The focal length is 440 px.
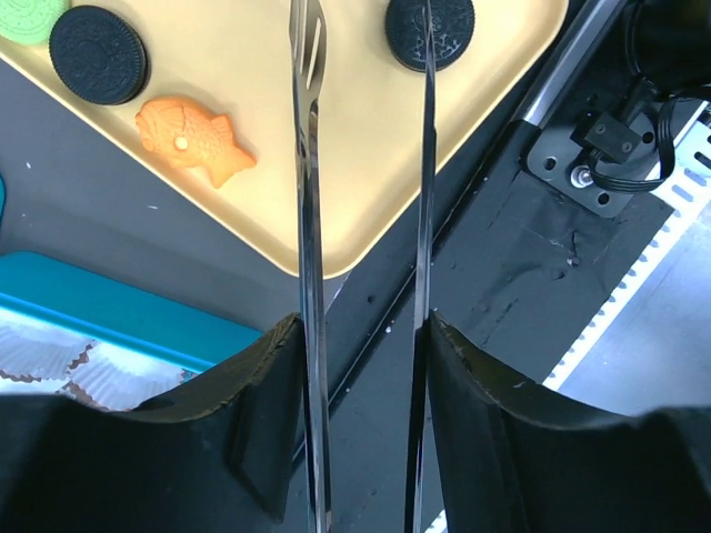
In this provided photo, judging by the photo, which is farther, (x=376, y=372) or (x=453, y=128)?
(x=376, y=372)

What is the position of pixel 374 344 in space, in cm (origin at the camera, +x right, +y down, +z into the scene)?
(0.9, 5.2, 29.2)

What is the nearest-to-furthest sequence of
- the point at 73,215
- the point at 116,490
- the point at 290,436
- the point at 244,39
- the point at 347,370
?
1. the point at 116,490
2. the point at 290,436
3. the point at 244,39
4. the point at 73,215
5. the point at 347,370

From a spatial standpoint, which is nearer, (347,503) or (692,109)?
(692,109)

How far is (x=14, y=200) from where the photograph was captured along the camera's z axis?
25.2 cm

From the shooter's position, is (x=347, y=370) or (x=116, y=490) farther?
(x=347, y=370)

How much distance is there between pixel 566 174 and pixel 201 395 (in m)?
0.238

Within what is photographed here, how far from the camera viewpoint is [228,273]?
0.889ft

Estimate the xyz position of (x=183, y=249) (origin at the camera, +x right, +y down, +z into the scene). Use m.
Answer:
(-0.109, -0.011, 0.265)

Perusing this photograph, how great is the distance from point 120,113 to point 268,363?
20.8cm

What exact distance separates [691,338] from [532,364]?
0.113 m

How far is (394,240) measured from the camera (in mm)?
284

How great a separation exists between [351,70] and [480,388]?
202 millimetres

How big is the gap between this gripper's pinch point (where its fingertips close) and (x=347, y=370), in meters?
0.170

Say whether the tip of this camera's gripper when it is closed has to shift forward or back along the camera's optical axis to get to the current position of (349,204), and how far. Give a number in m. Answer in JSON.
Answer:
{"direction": "forward", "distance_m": 0.109}

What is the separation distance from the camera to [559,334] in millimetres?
286

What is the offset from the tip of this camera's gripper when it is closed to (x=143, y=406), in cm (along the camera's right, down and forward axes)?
(-3.7, 0.4, -7.8)

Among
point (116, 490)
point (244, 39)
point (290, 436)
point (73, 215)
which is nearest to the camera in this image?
point (116, 490)

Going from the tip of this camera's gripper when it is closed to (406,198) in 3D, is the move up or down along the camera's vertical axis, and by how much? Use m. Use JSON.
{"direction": "up", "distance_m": 0.059}

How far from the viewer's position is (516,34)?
23.3 centimetres

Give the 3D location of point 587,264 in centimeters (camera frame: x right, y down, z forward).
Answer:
(14.2, -0.2, 27.1)

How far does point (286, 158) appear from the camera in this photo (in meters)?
0.248

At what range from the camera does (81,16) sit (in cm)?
21.3

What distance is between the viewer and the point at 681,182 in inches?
10.26

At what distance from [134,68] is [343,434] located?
0.854 ft

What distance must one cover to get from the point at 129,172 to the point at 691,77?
295 millimetres

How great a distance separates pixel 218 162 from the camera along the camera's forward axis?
0.237 metres
